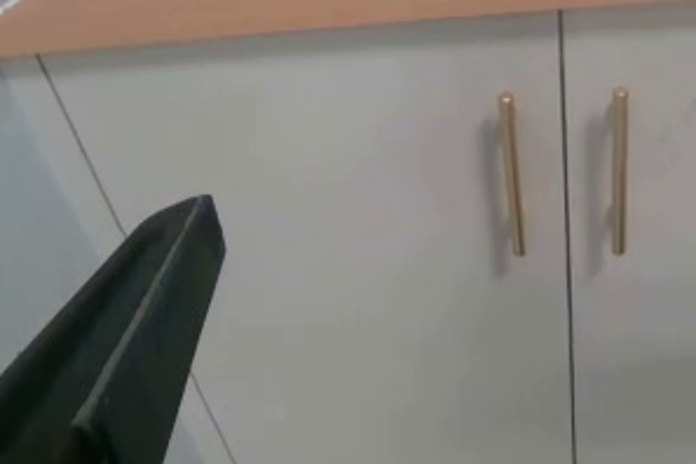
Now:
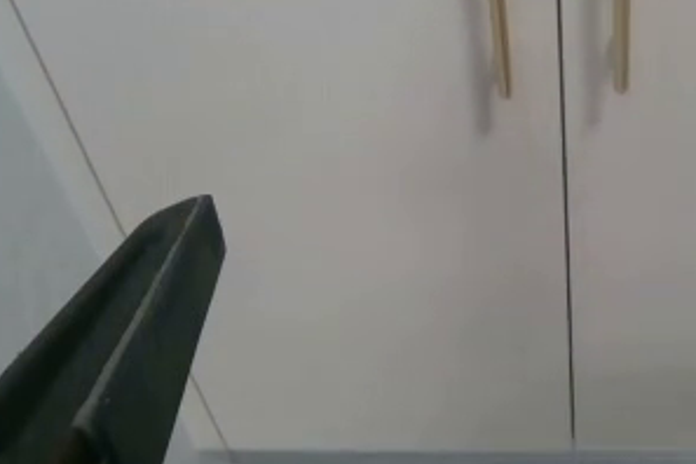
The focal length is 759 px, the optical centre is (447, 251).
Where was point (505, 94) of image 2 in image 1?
[518, 252]
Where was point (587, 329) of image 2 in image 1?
[588, 425]
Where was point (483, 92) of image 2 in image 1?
[499, 244]
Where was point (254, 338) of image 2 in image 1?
[291, 428]
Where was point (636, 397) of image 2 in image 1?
out of view
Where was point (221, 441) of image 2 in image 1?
out of view
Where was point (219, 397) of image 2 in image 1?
out of view
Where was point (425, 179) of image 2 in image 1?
[447, 308]
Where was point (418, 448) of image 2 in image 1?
out of view
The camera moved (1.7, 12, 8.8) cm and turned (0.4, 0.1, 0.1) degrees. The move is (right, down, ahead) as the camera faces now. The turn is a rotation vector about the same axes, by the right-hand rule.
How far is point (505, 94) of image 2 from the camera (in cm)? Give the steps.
Match in image 1: (518, 252)
Lens distortion: small
With the camera's turn undone = (518, 252) rotated by (-0.4, -0.1, -0.1) degrees = (517, 257)
Disparity in y = 257 - 94 = 163 px
Pixels from centre = 257 - 251 = 6 px
Depth = (focal length · move down - pixels from centre · move ahead) / disparity = (759 · 12 - 6 · 8.8) / 163 = (9108 - 52.8) / 163 = 9055.2 / 163 = 55.6 cm
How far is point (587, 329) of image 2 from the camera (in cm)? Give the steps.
Match in image 1: (588, 425)
Lens distortion: small
With the camera's turn undone = (588, 425) rotated by (-0.4, -0.1, -0.1) degrees = (587, 430)
Disparity in y = 430 - 329 = 101 px
Pixels from centre = 430 - 251 = 179 px
Depth = (focal length · move down - pixels from centre · move ahead) / disparity = (759 · 12 - 179 · 8.8) / 101 = (9108 - 1575.2) / 101 = 7532.8 / 101 = 74.6 cm
